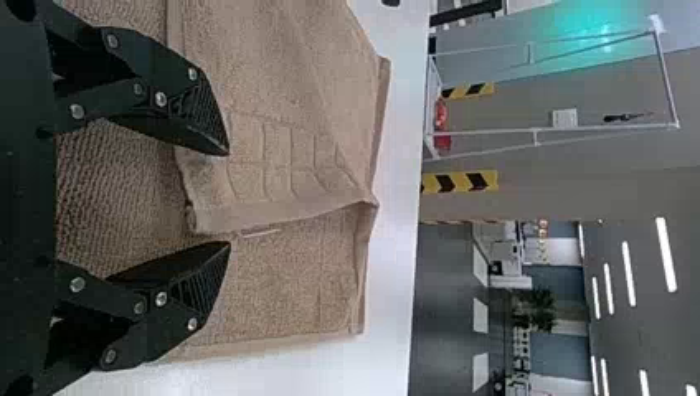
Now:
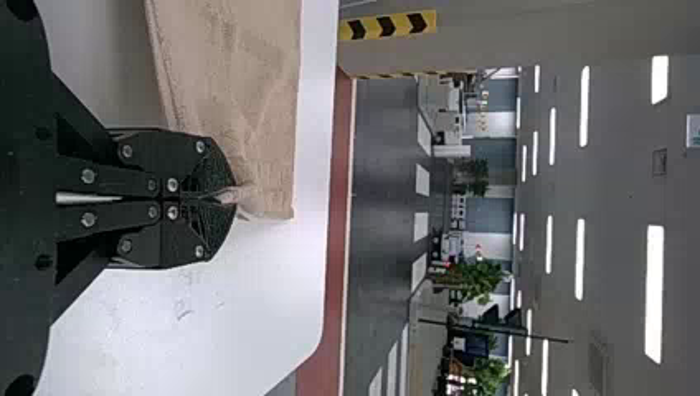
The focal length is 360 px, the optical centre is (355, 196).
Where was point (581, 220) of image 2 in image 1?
[691, 386]
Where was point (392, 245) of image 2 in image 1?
[448, 394]
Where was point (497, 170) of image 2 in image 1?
[564, 303]
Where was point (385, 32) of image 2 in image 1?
[444, 188]
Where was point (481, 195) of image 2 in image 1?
[547, 330]
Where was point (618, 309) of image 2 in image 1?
out of view
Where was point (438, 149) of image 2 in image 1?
[495, 279]
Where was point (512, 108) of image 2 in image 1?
[574, 235]
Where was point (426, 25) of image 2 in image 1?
[487, 184]
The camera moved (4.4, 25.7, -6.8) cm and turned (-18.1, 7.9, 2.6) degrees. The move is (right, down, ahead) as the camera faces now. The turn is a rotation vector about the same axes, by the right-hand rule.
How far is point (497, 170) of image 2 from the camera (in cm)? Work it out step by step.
Same point in image 1: (564, 303)
Lens distortion: small
Corrected for the turn = (564, 303) rotated by (18.1, -7.9, -2.6) degrees = (498, 176)
Parallax in y = 176 - 170 = 6 px, too small to triangulate
Estimated depth ≈ 1227.6 cm
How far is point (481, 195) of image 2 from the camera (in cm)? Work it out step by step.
Same point in image 1: (547, 330)
Lens distortion: small
Corrected for the turn = (547, 330) rotated by (18.1, -7.9, -2.6) degrees = (481, 200)
Parallax in y = 200 - 195 = 5 px, too small to triangulate
Estimated depth ≈ 1250.7 cm
